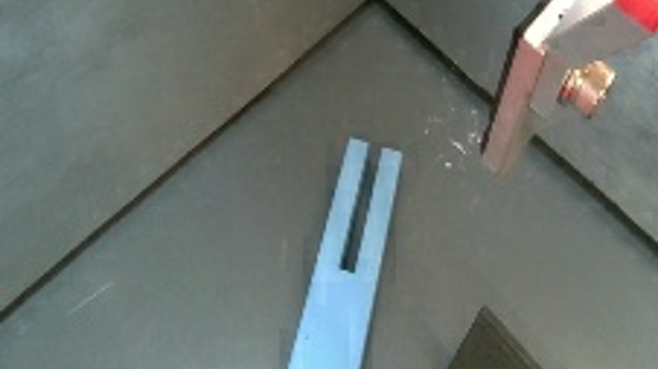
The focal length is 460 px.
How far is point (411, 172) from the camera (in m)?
0.34
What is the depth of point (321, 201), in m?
0.32
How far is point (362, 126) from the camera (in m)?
0.35
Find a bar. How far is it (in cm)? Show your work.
Position in the image: (347, 300)
Opposite edges: (309, 288), (374, 304)
Size in pixels = √((374 - 309)² + (304 - 288)²) = 67 px
True size ≈ 4.0 cm
Depth = focal length · true size / size in pixels = 460 · 4.0 / 67 = 27.5 cm
